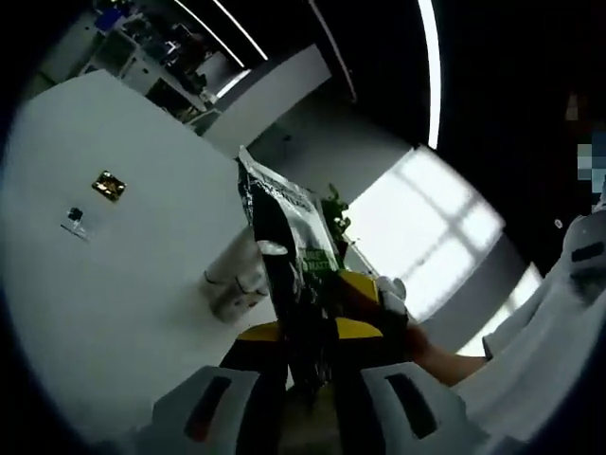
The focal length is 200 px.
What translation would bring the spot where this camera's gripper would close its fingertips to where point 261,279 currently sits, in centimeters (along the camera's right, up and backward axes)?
(-6.5, -2.7, -16.4)

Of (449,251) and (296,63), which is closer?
(449,251)

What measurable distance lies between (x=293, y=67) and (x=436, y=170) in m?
2.549

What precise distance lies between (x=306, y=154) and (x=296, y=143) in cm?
32.6

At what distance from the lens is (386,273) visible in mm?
2282

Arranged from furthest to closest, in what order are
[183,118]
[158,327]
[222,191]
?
[183,118] → [222,191] → [158,327]

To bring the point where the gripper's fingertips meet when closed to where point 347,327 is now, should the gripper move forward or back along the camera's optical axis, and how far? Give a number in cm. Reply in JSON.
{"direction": "back", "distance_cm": 3.4}

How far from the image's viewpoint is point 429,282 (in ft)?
6.657

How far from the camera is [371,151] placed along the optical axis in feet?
9.115

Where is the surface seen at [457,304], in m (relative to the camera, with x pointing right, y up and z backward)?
(1.782, -0.917, -1.747)

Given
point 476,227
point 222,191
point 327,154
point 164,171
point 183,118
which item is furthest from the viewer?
point 327,154

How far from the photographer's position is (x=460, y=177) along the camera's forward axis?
215.3 cm

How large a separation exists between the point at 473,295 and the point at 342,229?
2048 millimetres

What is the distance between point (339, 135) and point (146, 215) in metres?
3.258

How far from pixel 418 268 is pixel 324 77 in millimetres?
3165

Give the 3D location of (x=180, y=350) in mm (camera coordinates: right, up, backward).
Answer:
(-161, -156, -181)

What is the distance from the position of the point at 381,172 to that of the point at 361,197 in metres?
0.475

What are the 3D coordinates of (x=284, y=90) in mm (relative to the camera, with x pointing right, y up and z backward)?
(-340, 2042, -2491)

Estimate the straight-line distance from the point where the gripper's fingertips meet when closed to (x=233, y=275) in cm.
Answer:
21.5

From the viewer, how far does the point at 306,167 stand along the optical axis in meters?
3.102

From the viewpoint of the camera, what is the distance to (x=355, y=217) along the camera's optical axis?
262.3 cm

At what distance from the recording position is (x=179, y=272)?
28.1 centimetres

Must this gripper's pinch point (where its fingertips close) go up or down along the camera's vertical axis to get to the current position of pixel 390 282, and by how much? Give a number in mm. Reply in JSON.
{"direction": "down", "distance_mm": 28}

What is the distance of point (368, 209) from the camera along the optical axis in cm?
257.8

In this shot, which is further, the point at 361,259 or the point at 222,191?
the point at 361,259

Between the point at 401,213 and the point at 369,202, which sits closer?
the point at 401,213

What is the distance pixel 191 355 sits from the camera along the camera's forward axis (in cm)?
18.9
